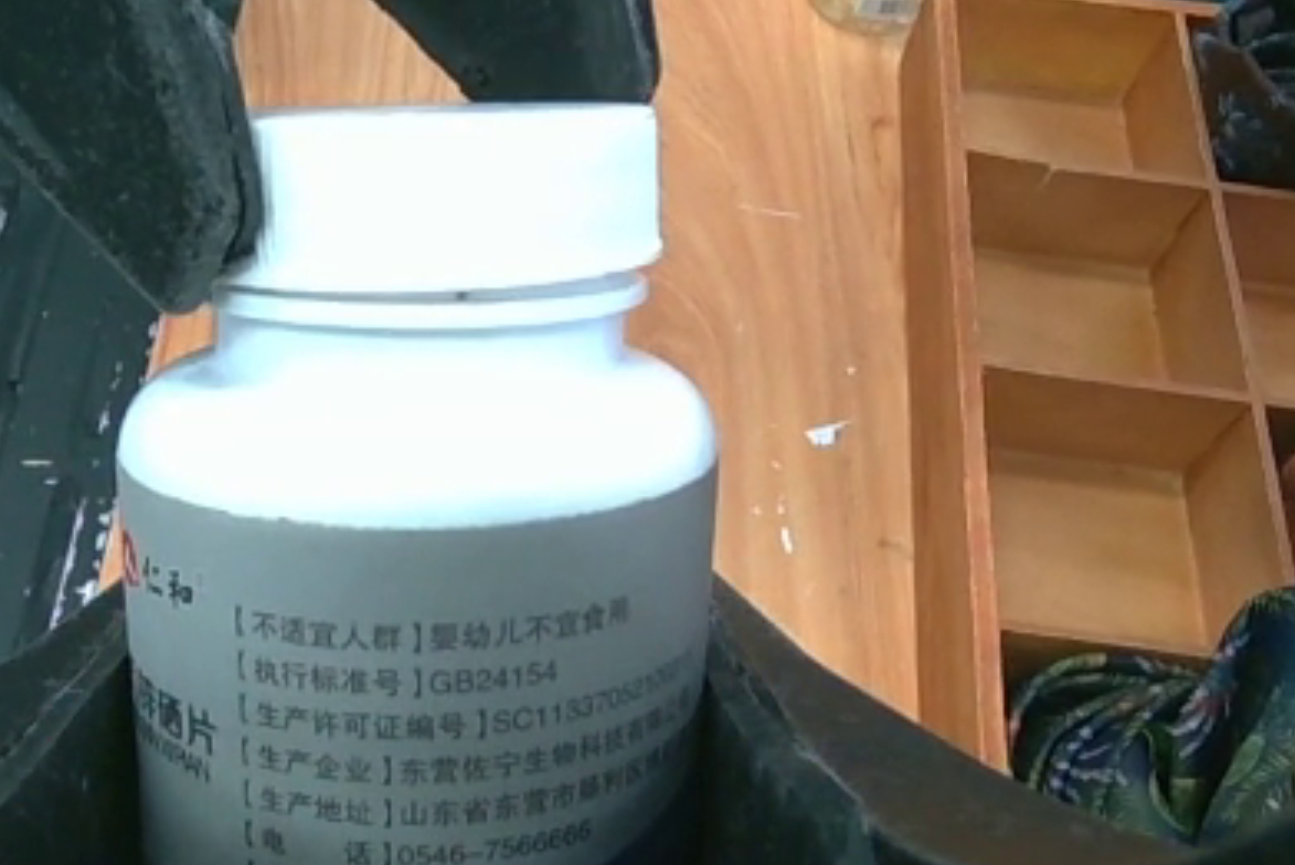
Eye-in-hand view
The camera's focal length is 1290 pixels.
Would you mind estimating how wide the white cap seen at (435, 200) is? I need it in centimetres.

1.3 centimetres

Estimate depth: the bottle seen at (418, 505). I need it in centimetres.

8.7 centimetres

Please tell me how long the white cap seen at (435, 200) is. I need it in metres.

0.029 metres

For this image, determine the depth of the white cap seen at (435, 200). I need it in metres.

0.088 metres

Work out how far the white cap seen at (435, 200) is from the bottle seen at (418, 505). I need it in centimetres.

2.1 centimetres

